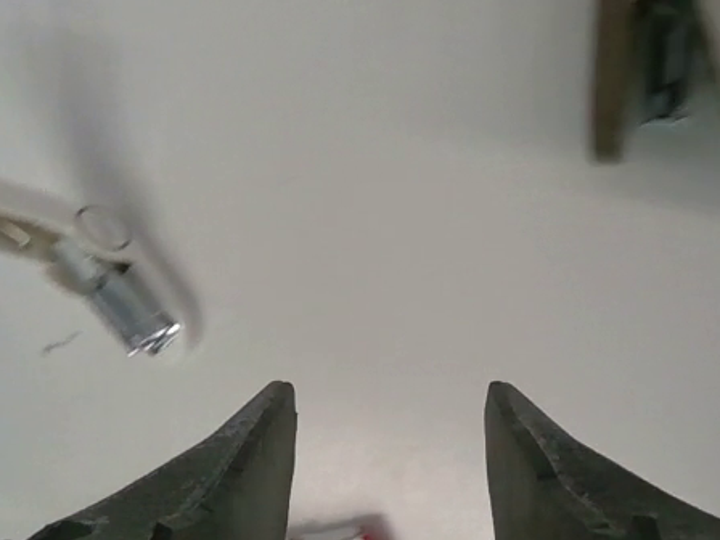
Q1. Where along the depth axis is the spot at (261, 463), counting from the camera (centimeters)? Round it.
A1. 10

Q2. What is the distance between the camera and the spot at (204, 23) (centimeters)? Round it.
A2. 25

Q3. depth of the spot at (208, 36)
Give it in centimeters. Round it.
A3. 25

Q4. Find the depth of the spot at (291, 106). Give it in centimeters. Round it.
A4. 24

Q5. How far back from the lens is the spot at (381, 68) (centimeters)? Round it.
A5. 22

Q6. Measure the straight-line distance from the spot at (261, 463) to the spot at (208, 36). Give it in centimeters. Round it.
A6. 18

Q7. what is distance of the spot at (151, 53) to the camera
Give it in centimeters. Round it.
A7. 26

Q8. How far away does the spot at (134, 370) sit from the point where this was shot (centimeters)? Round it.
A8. 28

